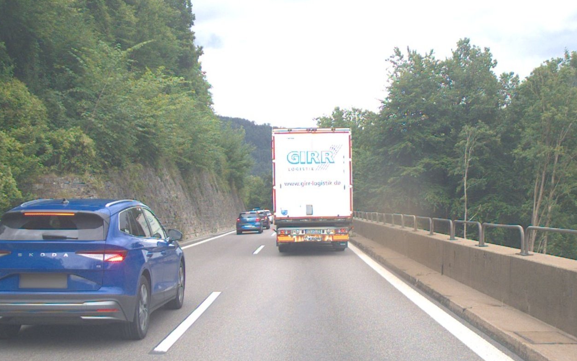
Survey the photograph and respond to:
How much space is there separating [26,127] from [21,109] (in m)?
0.73

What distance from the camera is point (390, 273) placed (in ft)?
56.6

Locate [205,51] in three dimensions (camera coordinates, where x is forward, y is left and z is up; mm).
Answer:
(73169, 8101, 11931)

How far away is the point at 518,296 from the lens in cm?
1037

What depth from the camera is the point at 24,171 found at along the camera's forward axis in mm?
23356

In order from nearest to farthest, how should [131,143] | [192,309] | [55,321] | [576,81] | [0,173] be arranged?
[55,321] → [192,309] → [0,173] → [131,143] → [576,81]

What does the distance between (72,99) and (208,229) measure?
25.3 metres

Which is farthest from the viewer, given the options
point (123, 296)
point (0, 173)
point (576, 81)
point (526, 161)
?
point (526, 161)

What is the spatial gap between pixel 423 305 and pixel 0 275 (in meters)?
6.75

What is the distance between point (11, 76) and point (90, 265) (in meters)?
19.9

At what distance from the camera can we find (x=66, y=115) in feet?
85.3

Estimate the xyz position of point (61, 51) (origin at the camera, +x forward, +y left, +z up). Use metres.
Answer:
(30.00, 9.00, 4.88)

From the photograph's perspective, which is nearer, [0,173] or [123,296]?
[123,296]

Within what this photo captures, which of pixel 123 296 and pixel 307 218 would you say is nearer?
pixel 123 296

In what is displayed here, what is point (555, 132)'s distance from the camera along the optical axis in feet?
226

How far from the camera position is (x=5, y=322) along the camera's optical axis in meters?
6.92

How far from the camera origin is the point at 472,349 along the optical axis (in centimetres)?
790

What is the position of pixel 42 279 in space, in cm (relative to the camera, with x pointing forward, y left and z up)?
(698, 229, -88)

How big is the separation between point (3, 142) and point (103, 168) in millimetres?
5771

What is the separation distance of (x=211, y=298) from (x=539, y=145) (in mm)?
60555

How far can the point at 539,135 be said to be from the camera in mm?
68751

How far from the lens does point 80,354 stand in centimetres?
790

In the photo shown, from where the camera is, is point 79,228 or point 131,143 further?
point 131,143
